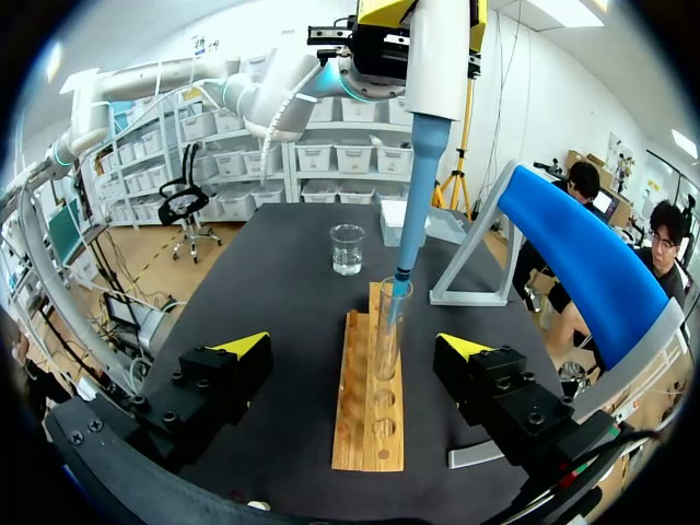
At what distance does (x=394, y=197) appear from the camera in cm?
207.4

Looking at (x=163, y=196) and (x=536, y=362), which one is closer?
(x=536, y=362)

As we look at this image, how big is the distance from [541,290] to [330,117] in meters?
2.237

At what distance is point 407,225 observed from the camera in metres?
0.114

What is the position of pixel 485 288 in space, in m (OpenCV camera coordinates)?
(0.275, 0.070, 0.428)

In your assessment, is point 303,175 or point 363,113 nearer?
point 363,113

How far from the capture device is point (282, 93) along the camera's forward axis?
261 mm

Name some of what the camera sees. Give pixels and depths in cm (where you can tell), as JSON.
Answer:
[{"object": "rack", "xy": [368, 422], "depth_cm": 16.7}, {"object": "clear test tube", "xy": [387, 334]}]

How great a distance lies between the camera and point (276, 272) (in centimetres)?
46.2

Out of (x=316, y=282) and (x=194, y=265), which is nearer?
(x=316, y=282)

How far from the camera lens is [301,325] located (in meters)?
0.357

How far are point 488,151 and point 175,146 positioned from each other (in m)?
3.353

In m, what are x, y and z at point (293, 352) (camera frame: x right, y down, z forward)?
(-0.091, 0.146, 0.315)

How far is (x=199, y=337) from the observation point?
31.3cm

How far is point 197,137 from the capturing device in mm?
1539

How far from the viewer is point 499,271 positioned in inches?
18.59

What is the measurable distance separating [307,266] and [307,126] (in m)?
1.505

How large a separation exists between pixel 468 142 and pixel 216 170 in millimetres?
2560
